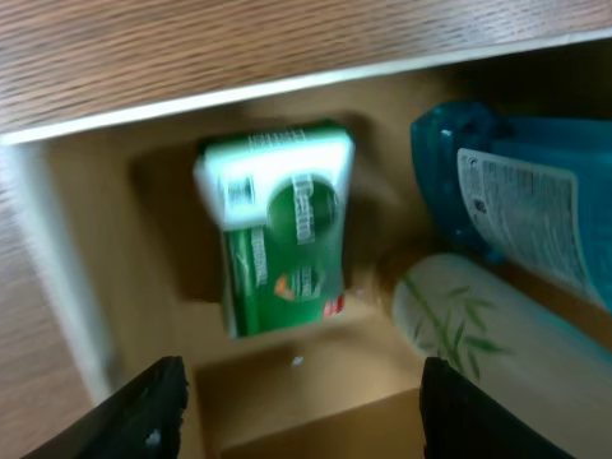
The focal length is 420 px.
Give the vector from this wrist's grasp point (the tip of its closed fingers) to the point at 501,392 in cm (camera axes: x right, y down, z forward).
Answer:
(5.8, 1.4, 2.5)

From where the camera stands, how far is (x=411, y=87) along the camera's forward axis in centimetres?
18.8

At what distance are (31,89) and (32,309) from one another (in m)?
0.096

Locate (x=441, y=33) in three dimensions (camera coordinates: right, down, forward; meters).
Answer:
(0.062, -0.089, 0.188)

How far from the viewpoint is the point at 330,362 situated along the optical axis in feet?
0.745

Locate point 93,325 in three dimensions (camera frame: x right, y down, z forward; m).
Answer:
(-0.051, 0.023, 0.099)

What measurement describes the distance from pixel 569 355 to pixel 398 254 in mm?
95

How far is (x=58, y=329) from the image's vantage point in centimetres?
19.1

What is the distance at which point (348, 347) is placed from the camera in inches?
8.91

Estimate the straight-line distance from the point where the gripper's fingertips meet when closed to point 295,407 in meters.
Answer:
0.149

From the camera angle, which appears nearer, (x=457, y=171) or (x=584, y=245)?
(x=584, y=245)

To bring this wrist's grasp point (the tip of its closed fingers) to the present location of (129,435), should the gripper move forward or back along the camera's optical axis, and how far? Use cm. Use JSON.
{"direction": "back", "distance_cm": 2.8}

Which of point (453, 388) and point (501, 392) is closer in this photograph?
point (453, 388)

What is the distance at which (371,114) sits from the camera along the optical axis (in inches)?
7.43

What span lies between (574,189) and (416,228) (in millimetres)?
97

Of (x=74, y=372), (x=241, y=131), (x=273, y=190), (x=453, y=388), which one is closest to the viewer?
(x=453, y=388)

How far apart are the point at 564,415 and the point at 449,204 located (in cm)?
9.4

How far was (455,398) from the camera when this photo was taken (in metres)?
0.073

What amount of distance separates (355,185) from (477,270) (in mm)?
67

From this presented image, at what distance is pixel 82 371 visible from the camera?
0.201m

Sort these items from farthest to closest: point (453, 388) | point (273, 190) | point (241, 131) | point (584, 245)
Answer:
point (241, 131) → point (273, 190) → point (584, 245) → point (453, 388)

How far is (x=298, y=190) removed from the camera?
15.5 cm

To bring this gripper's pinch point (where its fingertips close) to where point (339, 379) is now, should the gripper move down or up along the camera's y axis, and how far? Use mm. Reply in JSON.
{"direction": "down", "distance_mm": 50}

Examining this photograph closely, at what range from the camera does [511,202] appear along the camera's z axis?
0.141 metres

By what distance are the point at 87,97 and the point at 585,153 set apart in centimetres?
17.6

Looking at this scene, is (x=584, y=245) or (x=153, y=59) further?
(x=153, y=59)

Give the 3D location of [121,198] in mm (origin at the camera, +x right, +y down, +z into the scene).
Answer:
(-74, -13, 166)
